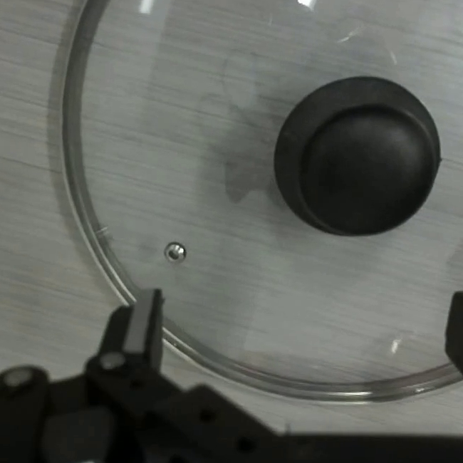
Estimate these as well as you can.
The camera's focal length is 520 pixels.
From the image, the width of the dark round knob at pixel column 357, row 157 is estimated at 5.7 cm.
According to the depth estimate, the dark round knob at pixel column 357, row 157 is 17.7 cm from the camera.
